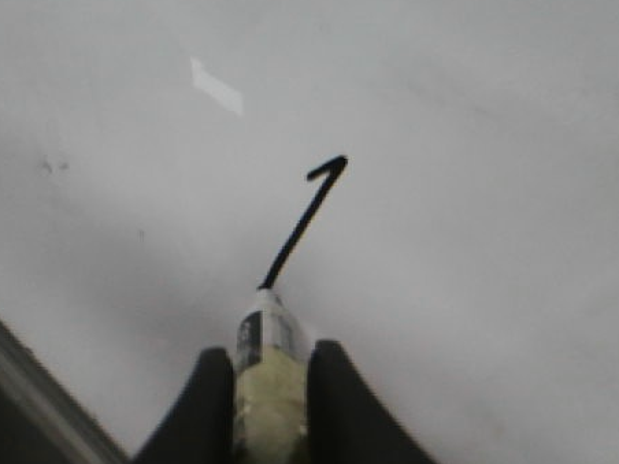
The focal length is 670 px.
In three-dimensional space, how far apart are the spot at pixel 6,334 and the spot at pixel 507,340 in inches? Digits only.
7.1
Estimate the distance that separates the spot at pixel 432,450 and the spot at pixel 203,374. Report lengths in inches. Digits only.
4.2
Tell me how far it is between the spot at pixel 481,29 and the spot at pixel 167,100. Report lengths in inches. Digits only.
3.9
